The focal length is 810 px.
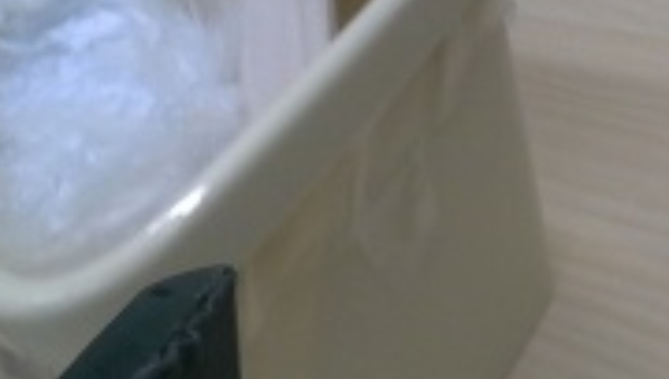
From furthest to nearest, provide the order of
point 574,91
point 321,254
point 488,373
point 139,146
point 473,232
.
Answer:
1. point 574,91
2. point 488,373
3. point 473,232
4. point 139,146
5. point 321,254

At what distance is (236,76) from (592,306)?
5.93 inches

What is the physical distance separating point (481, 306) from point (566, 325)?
51mm

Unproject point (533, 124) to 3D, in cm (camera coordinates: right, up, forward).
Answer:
(8.9, 2.9, 35.8)

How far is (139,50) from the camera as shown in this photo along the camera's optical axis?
0.731ft

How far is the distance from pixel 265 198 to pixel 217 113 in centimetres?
5.2

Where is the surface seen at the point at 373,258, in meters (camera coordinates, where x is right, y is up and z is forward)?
(0.010, -0.017, 0.193)

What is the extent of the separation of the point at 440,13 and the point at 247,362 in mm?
91

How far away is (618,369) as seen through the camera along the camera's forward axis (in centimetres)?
25.6

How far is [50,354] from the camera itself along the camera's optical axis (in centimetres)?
15.5

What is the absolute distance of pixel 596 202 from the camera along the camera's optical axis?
310 millimetres

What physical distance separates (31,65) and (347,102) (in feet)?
0.337

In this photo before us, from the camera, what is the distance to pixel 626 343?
26.2 cm

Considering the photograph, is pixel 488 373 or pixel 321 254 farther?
pixel 488 373

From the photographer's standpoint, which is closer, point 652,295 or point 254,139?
point 254,139

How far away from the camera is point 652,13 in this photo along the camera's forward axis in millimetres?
385

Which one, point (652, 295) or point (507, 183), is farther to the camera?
point (652, 295)

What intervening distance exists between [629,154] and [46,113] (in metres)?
0.222

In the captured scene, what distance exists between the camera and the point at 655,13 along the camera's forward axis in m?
0.385

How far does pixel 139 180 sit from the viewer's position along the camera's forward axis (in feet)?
0.649

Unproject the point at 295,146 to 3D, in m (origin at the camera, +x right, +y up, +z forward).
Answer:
(-0.007, 0.008, 0.162)

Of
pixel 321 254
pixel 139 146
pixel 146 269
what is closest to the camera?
pixel 146 269

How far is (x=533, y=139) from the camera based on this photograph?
35.1cm
